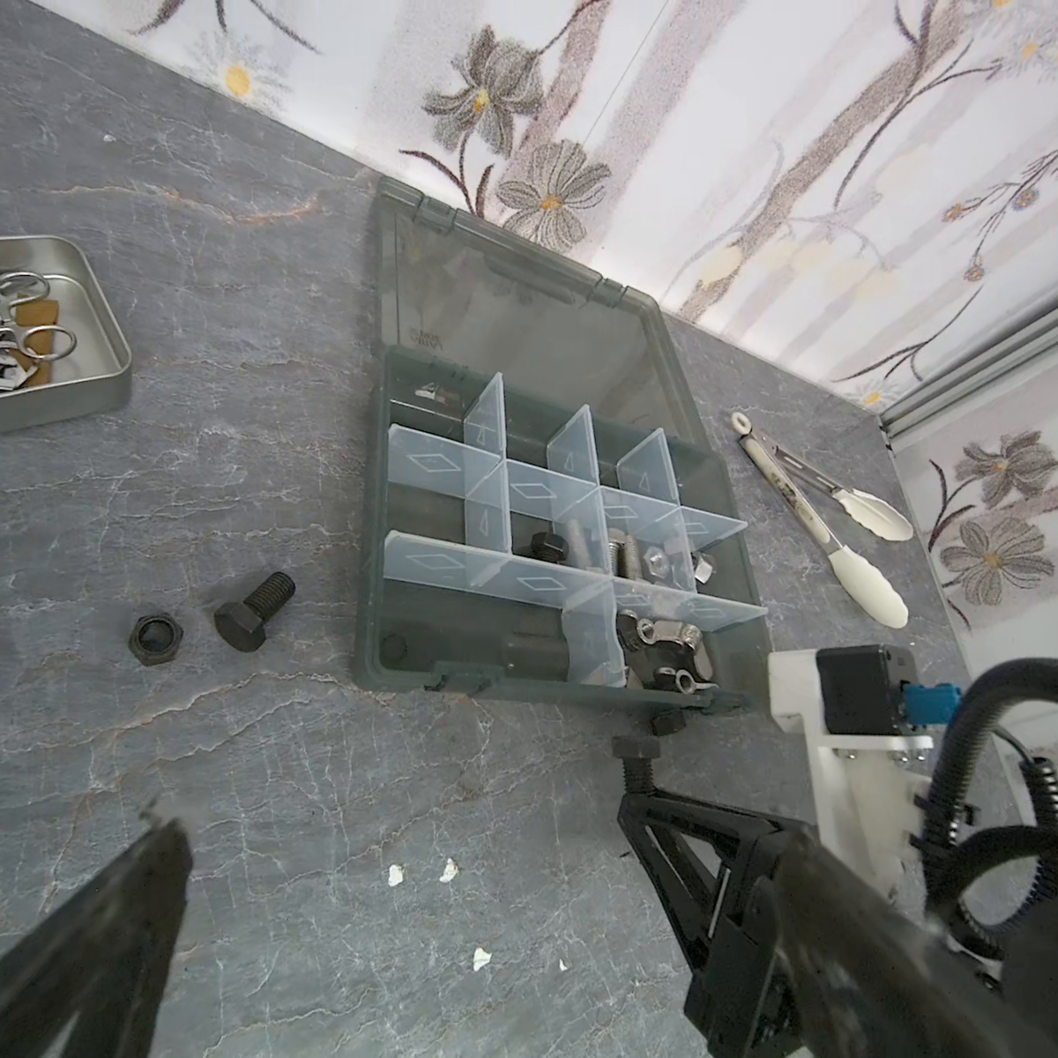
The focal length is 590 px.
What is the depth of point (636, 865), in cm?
36.1
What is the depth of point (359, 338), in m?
0.424
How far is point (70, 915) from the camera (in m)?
0.072
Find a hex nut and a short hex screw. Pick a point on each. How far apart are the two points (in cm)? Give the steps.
Hex nut: at (158, 637), depth ≈ 28.4 cm
Short hex screw: at (252, 611), depth ≈ 29.1 cm
Gap in the image plane ≈ 4.4 cm
Depth gap = 29.1 - 28.4 = 0.7 cm
Distance = √(gap in the image plane² + depth gap²) = √(4.4² + 0.7²) = 4.5 cm
